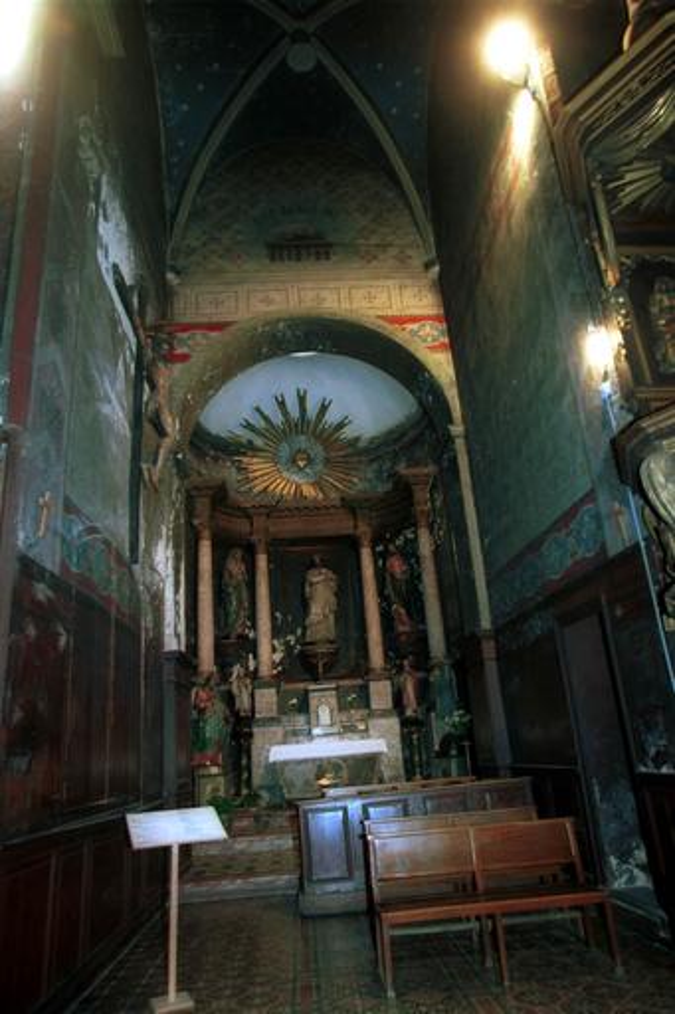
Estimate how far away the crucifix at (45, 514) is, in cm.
471.1
